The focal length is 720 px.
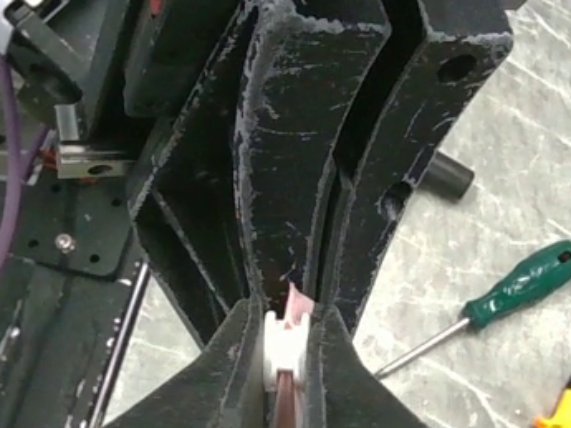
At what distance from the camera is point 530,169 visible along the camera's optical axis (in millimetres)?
503

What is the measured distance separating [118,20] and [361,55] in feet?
0.172

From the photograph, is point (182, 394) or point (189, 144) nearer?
point (182, 394)

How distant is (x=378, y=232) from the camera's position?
155mm

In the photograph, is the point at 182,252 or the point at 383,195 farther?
the point at 182,252

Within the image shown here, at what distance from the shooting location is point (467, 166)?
1.647 feet

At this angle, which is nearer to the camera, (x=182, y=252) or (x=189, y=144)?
(x=189, y=144)

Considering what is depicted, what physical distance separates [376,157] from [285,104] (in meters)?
0.027

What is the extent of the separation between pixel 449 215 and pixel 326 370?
1.309 feet

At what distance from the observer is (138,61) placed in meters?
0.136

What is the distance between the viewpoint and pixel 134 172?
0.184 meters

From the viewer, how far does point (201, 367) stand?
10.6 centimetres

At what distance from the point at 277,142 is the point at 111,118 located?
5.8 cm

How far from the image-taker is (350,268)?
156mm

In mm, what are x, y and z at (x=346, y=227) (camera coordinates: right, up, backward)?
(13, -3, -148)

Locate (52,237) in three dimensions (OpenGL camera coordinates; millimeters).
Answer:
(-147, -15, -460)

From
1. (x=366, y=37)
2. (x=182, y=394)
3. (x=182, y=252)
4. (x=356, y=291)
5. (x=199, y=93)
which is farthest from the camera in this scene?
(x=182, y=252)

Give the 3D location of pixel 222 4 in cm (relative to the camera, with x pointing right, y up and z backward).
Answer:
(-1.0, 3.4, -11.8)

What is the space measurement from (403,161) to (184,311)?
0.244 feet

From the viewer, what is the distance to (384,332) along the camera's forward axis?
0.452m

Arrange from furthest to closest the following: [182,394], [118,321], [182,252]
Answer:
[118,321] → [182,252] → [182,394]

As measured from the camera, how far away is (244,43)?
12.2cm

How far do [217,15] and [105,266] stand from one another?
0.355 m
